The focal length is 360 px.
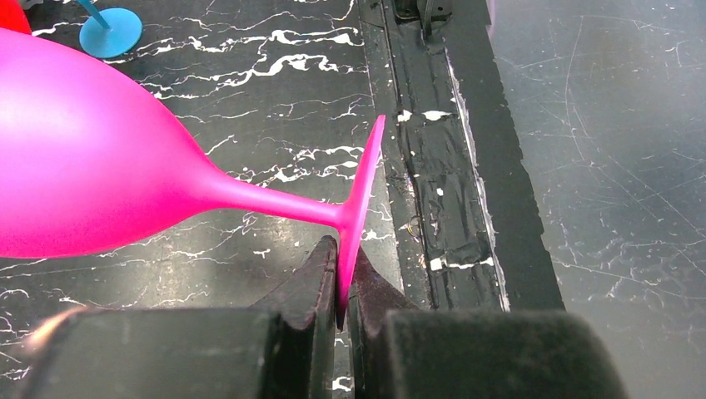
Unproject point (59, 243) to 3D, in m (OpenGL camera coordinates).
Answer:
(-0.090, -0.013, -0.112)

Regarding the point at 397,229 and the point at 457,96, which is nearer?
the point at 397,229

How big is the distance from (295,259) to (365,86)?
209 millimetres

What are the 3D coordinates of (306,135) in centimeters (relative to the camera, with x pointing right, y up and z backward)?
(-4.3, 7.3, -39.1)

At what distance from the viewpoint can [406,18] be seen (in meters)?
0.439

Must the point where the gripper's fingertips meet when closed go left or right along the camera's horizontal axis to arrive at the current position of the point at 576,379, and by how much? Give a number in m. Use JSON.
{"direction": "right", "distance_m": 0.022}

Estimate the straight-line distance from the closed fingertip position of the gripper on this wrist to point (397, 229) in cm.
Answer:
21.8

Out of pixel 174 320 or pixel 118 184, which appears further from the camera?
pixel 118 184

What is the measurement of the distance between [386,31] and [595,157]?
27.7 cm

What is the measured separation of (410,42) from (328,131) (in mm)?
155

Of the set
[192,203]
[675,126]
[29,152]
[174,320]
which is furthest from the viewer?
[675,126]

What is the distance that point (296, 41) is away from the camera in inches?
16.92

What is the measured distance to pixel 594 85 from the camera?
408 mm

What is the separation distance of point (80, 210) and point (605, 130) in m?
0.470

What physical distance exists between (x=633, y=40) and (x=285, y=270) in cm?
48.8

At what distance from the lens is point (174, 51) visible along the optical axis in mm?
427

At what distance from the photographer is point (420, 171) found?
381 mm

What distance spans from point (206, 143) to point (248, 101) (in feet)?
0.217

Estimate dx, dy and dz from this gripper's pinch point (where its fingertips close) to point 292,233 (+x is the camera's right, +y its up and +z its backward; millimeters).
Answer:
(-51, -12, -208)

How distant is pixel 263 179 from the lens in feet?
1.232

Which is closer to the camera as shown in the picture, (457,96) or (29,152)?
(29,152)

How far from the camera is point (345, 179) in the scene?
37.5 cm

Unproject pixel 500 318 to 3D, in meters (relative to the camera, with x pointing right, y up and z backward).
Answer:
(0.014, -0.011, -0.033)

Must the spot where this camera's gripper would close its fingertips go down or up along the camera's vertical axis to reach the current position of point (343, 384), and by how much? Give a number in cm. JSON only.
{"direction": "down", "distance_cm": 14.2}

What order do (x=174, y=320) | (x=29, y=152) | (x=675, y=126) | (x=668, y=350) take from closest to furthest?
(x=174, y=320), (x=29, y=152), (x=668, y=350), (x=675, y=126)

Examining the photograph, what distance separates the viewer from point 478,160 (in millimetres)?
379

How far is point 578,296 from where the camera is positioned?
1.107 ft
